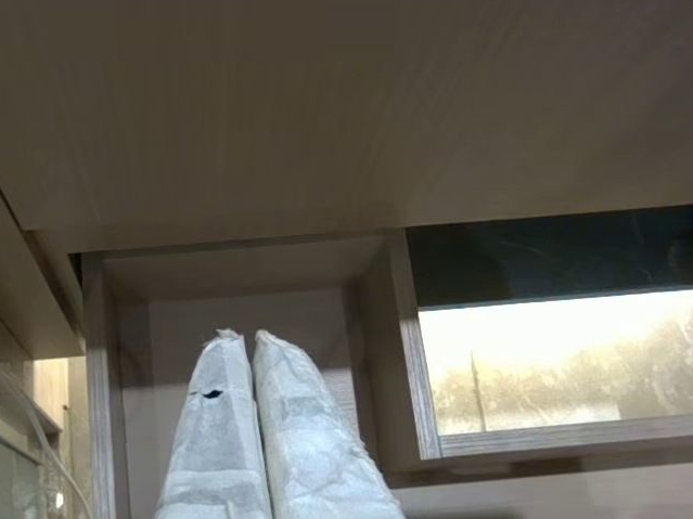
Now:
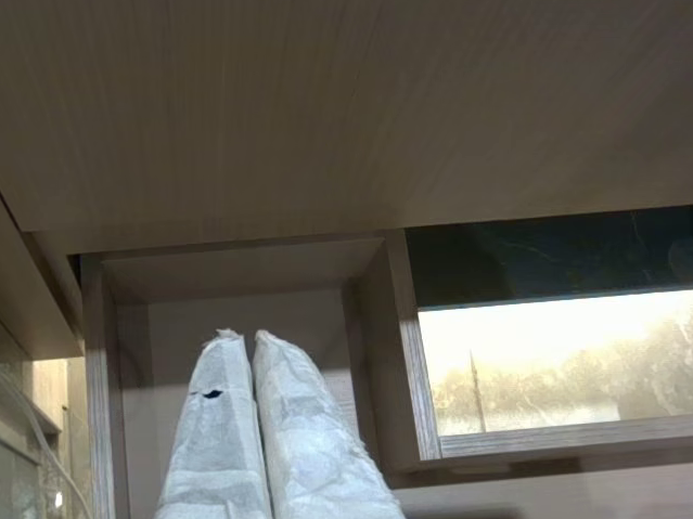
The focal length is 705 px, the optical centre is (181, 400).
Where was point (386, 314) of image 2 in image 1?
[386, 314]
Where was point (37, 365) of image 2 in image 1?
[38, 364]
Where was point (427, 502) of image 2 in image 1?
[427, 502]
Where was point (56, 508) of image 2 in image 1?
[57, 508]
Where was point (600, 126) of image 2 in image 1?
[600, 125]
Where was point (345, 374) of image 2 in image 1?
[345, 373]
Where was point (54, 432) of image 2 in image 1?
[55, 432]
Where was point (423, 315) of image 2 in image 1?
[423, 315]
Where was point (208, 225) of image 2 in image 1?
[209, 225]
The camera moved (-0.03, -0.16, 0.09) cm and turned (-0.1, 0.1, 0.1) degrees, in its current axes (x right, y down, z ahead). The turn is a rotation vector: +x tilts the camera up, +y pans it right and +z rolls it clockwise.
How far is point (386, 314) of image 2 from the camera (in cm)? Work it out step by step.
Match in image 1: (386, 314)
Lens distortion: small
Without the rotation = (386, 314) rotated by (0.1, -0.1, -0.1) degrees = (385, 312)
Disparity in y = 312 - 314 = -2 px, too small to triangulate
Depth by eye ≈ 62.6 cm
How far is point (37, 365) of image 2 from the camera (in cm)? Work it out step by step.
Match in image 1: (38, 364)
Lens distortion: small
Without the rotation = (38, 364) rotated by (0.1, -0.1, -0.1) degrees = (37, 363)
Disparity in y = 363 - 365 = -2 px, too small to triangulate
Depth by eye ≈ 78.2 cm
